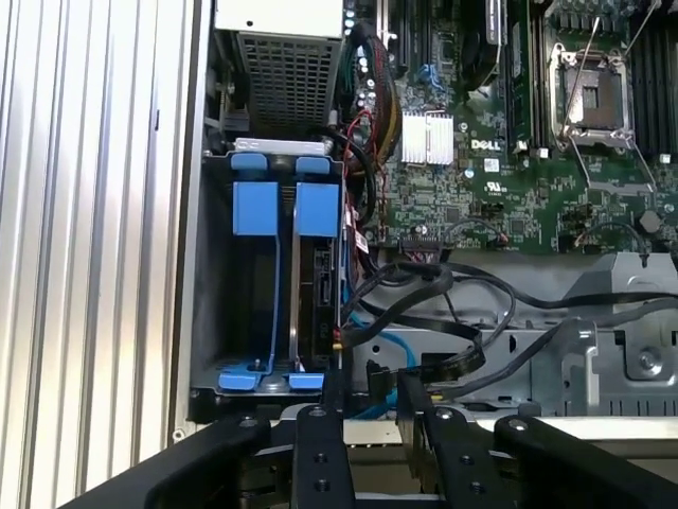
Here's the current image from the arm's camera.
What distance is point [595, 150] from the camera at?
Close to 14.8 inches.
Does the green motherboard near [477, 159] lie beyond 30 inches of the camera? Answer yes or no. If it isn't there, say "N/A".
No.
